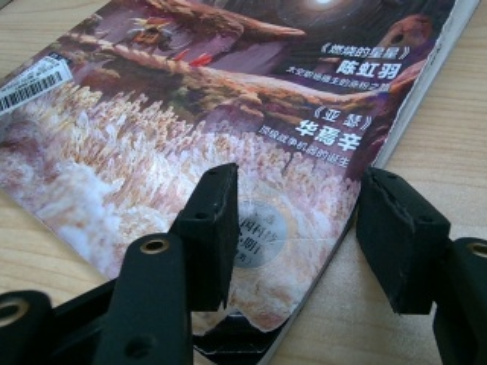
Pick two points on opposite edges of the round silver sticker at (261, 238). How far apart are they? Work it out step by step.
True size ≈ 1.8 cm
Opposite edges: (259, 264), (264, 202)
Size in pixels = √((264 - 259)² + (264 - 202)²) = 62 px
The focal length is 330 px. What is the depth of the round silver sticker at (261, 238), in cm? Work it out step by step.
Depth = focal length · true size / size in pixels = 330 · 1.8 / 62 = 9.6 cm
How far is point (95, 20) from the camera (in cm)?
18.2
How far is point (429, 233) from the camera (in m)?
0.069
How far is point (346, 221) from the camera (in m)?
0.095
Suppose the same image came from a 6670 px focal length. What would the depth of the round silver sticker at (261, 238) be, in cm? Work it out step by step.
Depth = focal length · true size / size in pixels = 6670 · 1.8 / 62 = 193.6 cm
